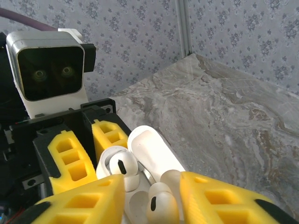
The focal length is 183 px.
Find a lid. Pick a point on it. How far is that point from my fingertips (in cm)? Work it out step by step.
Where the fingertips would meet: pixel (152, 181), depth ≈ 9.3 cm
Lid: pixel (152, 151), depth ≈ 10.6 cm
Forward = object depth − fingertip depth = 10.6 − 9.3 = 1.3 cm
Right of the fingertips ≈ 0.0 cm
Down from the fingertips ≈ -1.2 cm
Total distance = √(forward² + right² + down²) = √(1.3² + 0.0² + (-1.2)²) = 1.8 cm
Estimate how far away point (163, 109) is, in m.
0.60
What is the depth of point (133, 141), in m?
0.11
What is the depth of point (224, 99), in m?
0.57
